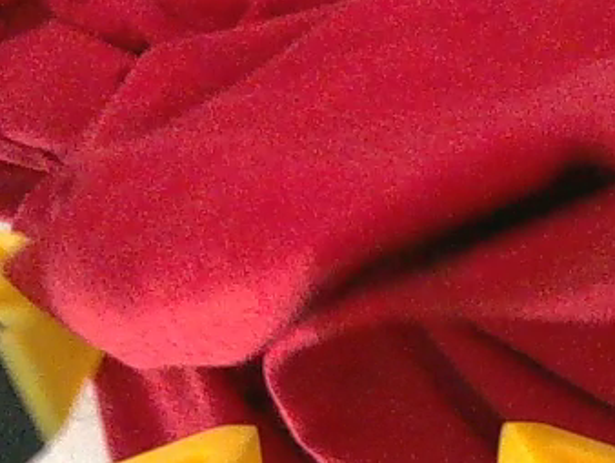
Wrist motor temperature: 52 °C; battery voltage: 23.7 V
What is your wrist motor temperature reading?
My wrist motor temperature is 52 °C.
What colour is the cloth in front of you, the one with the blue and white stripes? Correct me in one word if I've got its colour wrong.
Red
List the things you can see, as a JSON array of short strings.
["red fabric", "yellow gripper fingertips", "yellow object at the left edge"]
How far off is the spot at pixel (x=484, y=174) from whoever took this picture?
10.5 cm
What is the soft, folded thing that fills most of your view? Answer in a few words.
A piece of red fabric
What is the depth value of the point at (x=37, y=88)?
26.6 cm
